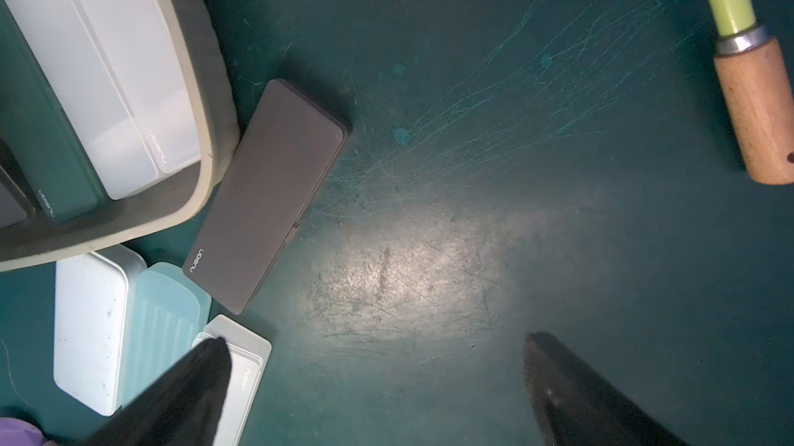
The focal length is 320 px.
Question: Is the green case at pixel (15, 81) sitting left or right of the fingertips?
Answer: left

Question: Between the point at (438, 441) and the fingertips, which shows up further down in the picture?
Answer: the point at (438, 441)

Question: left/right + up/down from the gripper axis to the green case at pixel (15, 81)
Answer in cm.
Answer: left: 31.4cm, up: 4.0cm

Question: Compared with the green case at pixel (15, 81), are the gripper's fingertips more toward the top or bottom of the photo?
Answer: bottom

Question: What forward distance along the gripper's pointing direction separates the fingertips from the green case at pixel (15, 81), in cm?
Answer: around 22.0cm

